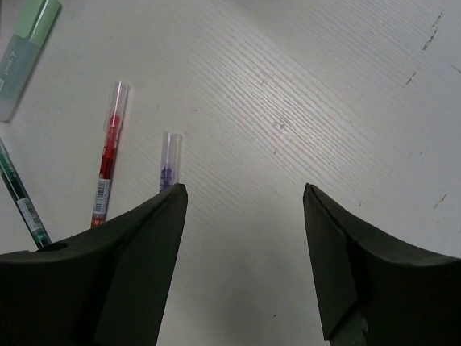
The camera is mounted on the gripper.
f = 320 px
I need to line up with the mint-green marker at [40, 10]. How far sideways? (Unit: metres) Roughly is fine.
left 0.18 meters
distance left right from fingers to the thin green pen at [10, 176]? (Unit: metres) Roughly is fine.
left 0.21 meters
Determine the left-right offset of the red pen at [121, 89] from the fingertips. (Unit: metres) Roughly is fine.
left 0.11 meters
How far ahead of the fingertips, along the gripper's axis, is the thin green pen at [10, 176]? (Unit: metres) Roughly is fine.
0.08 meters
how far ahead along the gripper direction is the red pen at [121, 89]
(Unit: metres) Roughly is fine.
0.14 meters
